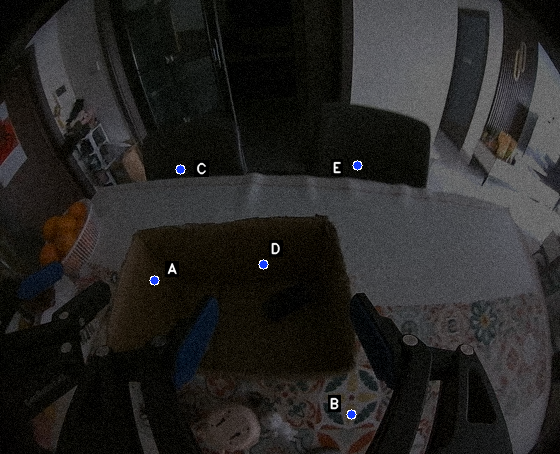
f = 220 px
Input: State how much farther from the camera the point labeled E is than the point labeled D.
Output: Around 0.321 m.
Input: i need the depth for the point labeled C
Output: Around 0.566 m.
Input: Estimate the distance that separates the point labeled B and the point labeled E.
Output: Around 0.622 m.
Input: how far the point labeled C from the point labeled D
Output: Around 0.467 m.
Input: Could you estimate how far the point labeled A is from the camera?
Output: Around 0.253 m.
